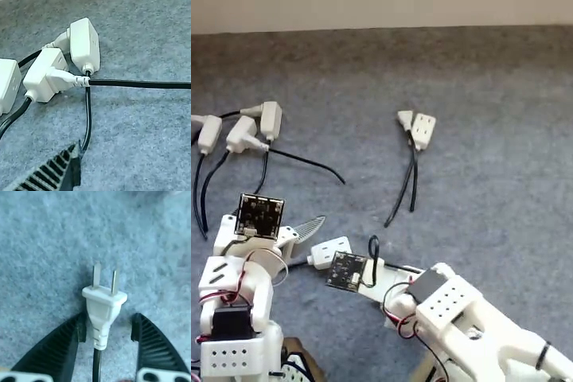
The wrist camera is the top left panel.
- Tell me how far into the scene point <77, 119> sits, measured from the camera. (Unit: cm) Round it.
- 24 centimetres
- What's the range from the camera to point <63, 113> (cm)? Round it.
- 25 centimetres
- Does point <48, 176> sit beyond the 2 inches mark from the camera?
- yes
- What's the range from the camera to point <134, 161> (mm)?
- 198 millimetres
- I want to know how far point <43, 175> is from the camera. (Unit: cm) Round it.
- 10 centimetres
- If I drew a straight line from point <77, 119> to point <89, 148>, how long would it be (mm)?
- 32 millimetres
